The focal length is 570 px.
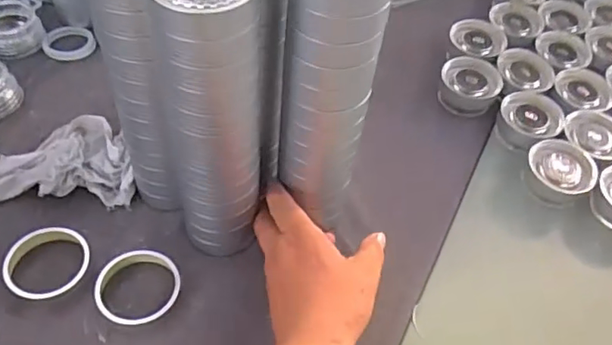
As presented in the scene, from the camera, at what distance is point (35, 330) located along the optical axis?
0.439 meters

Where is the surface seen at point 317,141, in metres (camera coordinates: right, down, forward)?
(0.009, -0.024, 0.435)

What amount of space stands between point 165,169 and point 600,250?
1.316ft

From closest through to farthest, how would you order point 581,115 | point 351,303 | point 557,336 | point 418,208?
point 351,303, point 557,336, point 418,208, point 581,115

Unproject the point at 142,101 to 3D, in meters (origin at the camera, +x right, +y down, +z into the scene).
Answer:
(-0.122, -0.052, 0.422)

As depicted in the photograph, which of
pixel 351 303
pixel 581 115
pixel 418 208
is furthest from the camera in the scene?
pixel 581 115

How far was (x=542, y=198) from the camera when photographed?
55.4cm

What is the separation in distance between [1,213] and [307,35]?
12.71 inches

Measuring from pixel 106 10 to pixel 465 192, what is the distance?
36.4 cm

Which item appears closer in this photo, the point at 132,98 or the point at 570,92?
the point at 132,98

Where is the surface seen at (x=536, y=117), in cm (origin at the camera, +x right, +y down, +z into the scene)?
(23.9, -5.6, 58.7)

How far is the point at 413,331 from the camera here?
0.470m

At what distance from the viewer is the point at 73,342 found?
1.437 feet

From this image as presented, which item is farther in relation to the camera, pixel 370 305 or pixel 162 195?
pixel 162 195

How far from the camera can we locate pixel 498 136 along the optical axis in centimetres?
60.2

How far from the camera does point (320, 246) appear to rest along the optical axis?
41.4cm

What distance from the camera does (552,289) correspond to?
1.651ft

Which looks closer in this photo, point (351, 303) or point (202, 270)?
point (351, 303)

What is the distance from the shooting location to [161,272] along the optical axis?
0.485 meters

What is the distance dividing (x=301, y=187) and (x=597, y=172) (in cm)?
28.8

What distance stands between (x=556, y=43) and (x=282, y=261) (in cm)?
43.7

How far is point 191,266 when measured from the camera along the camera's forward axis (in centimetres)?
48.3

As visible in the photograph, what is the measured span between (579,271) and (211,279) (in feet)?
1.085
